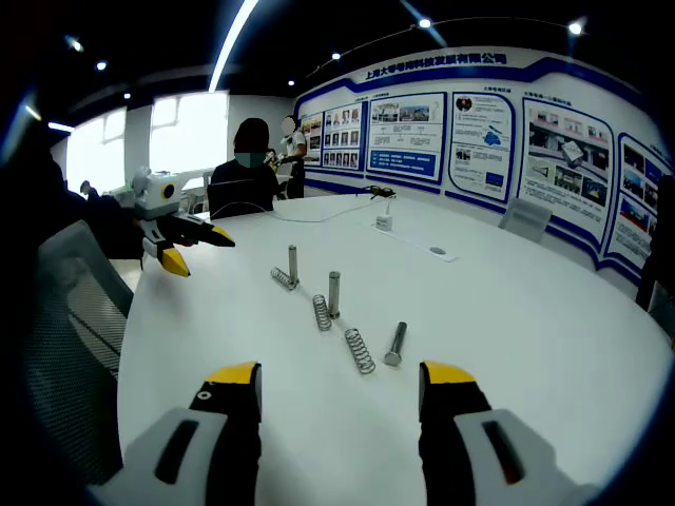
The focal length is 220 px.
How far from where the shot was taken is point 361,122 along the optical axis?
2766 mm

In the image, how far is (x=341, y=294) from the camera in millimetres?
307

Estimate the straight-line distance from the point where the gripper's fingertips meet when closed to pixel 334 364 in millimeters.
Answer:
82

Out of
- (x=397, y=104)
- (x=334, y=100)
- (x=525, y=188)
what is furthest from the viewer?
(x=334, y=100)

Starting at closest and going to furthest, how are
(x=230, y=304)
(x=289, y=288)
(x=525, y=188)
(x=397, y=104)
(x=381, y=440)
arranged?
1. (x=381, y=440)
2. (x=230, y=304)
3. (x=289, y=288)
4. (x=525, y=188)
5. (x=397, y=104)

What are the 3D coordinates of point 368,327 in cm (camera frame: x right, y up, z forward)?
(3.2, -7.8, 24.8)

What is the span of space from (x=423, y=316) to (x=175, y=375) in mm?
295

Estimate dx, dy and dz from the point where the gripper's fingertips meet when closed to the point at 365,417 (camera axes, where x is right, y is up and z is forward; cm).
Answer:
(1.5, -6.5, 2.0)

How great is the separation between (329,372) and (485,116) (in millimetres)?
2349

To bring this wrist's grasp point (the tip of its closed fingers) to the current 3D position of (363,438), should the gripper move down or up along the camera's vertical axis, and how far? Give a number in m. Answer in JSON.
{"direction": "down", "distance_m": 0.073}

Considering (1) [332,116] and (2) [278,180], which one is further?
(1) [332,116]

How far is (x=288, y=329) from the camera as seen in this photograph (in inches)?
9.30

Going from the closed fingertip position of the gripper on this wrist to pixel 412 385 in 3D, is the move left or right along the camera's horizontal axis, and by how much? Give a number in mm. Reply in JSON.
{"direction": "right", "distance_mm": 62}

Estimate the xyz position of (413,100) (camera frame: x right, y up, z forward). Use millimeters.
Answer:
(840, 1848, 1987)

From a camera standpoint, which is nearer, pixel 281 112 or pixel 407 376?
pixel 407 376

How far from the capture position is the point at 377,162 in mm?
2778

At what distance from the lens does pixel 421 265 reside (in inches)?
15.98

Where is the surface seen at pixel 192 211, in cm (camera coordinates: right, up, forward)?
(-148.6, 48.9, 182.6)

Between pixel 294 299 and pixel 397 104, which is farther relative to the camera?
pixel 397 104

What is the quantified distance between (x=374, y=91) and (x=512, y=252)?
2943 mm

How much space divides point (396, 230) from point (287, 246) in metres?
0.303

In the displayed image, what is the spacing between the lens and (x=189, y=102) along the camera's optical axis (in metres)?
2.714

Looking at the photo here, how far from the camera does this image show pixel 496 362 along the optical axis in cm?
18.8

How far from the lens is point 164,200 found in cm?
24.1

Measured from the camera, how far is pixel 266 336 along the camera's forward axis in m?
0.223

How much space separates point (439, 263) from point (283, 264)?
0.301 metres

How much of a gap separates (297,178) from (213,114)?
2900mm
